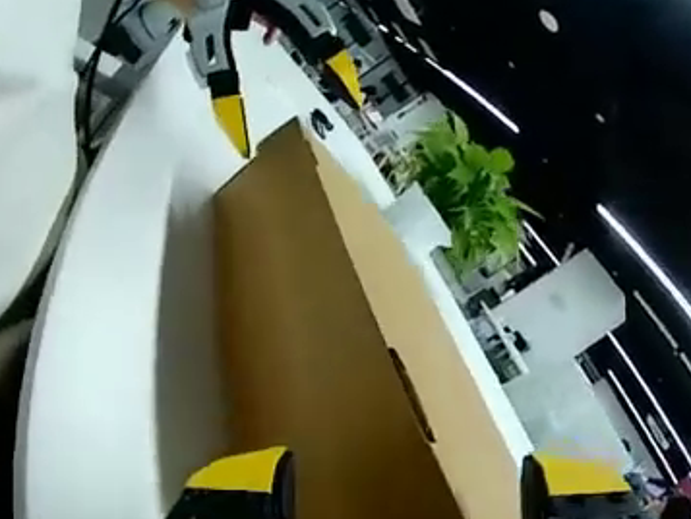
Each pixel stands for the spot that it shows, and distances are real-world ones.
pixel x=150, y=361 ↔ pixel x=622, y=223 distance - 4576 mm
farther one between pixel x=126, y=425 and pixel x=150, y=361 - Pixel x=150, y=361
pixel x=250, y=243 z-depth - 253 mm
pixel x=622, y=223 observed depth - 3593 mm
pixel x=630, y=163 depth (from camera) - 2873 mm
distance from camera to pixel x=426, y=430 - 128 mm
sensor-to-pixel x=380, y=335 distance - 155 mm
measured distance pixel x=380, y=335 to pixel x=250, y=243 - 128 mm
